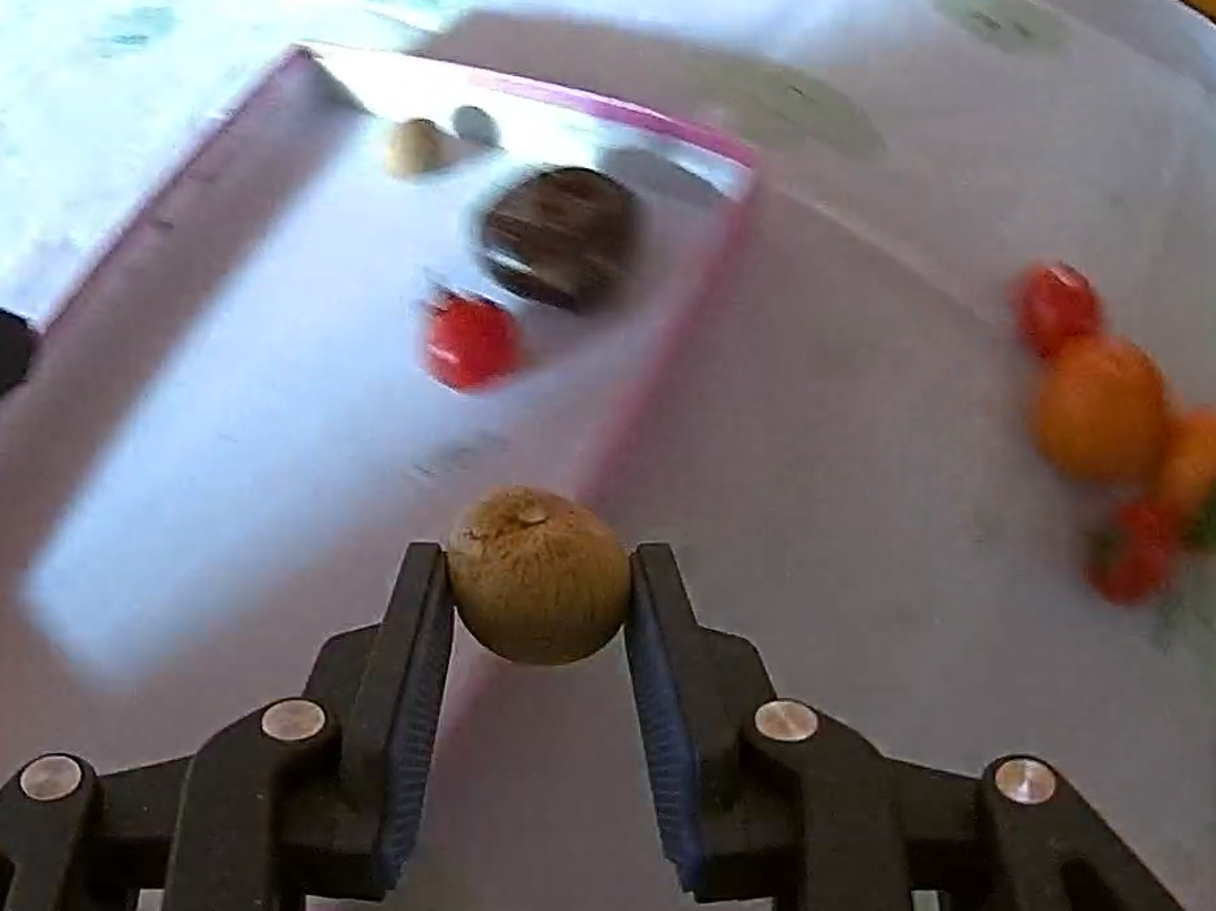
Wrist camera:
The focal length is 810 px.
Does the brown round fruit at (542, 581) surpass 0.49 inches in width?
Yes.

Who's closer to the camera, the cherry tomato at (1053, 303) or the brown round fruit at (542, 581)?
Pretty sure it's the brown round fruit.

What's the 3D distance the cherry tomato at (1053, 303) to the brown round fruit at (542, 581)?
That's roughly 17.8 centimetres.

